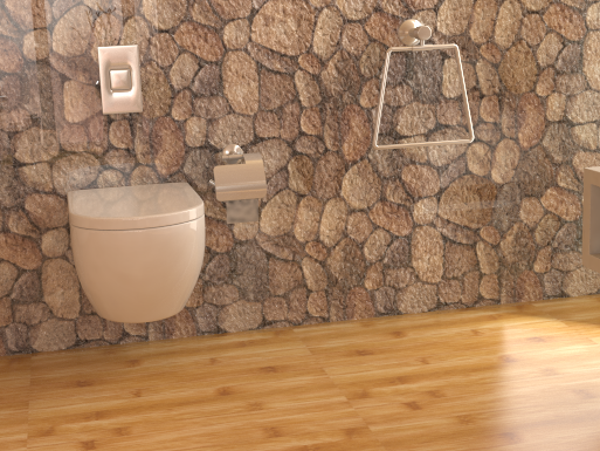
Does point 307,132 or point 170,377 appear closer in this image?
point 170,377

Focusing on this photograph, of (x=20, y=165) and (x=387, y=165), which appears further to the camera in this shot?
(x=387, y=165)

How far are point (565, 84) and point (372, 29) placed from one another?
68cm

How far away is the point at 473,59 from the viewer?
3.34 metres

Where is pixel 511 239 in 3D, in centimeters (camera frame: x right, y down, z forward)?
(70, 5, 349)

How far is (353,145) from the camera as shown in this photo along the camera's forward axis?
3.30m

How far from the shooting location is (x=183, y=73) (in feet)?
10.3

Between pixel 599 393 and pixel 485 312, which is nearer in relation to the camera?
pixel 599 393

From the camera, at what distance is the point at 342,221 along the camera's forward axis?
3341mm

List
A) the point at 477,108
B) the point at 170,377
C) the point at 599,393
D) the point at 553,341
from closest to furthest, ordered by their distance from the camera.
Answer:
the point at 599,393 < the point at 170,377 < the point at 553,341 < the point at 477,108

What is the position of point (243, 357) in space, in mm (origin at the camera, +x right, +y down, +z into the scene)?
(-170, 398, 3113)

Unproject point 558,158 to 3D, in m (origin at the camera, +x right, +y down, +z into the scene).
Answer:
(0.85, -0.22, 3.47)

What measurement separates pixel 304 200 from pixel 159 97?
1.85ft

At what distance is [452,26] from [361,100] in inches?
14.5

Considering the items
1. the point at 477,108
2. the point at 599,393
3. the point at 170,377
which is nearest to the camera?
the point at 599,393

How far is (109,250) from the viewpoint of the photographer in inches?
106

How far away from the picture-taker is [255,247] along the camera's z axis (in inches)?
129

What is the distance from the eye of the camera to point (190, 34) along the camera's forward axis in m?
3.11

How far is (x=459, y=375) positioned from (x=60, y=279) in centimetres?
123

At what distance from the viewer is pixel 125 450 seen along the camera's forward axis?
8.13 feet

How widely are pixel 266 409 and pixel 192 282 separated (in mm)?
428

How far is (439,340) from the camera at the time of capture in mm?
3212

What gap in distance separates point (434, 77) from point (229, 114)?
67 cm
